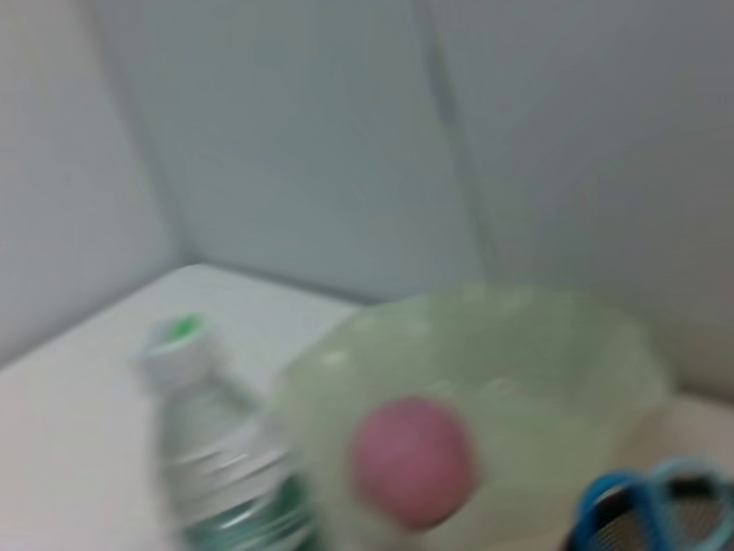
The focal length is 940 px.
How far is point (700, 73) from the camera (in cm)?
44.5
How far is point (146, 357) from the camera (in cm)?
35.6
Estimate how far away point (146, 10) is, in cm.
77.4
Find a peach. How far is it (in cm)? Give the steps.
Position in the image: (413, 458)
Opposite edges: (381, 511), (448, 410)
Size in the image = √((448 - 381)² + (511 - 410)²) = 121 px
Real size ≈ 6.1 cm
Distance = focal length × real size / size in the image = 940 × 6.1 / 121 = 47.4 cm
